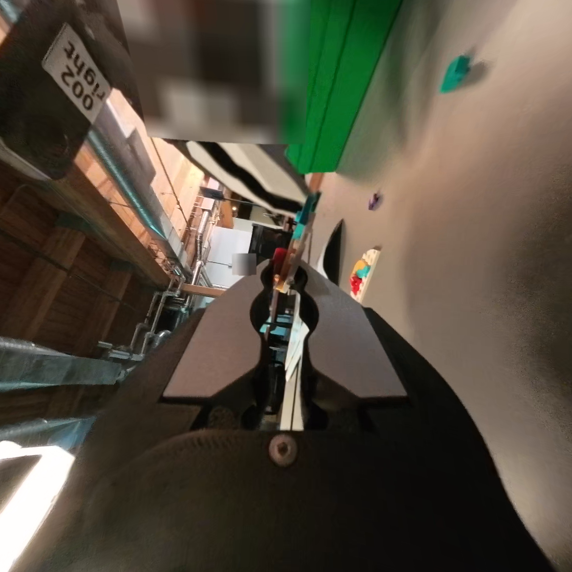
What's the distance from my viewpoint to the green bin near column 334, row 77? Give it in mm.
Its depth is about 312 millimeters.
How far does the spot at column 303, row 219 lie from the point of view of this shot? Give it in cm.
11.0 centimeters.
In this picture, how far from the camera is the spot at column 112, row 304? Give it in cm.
Approximately 389.9 centimeters.
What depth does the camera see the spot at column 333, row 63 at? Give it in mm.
Depth: 298 millimeters.
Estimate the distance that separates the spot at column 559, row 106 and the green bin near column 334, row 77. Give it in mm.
Estimated: 311 millimeters.
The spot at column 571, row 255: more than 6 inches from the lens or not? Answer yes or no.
no
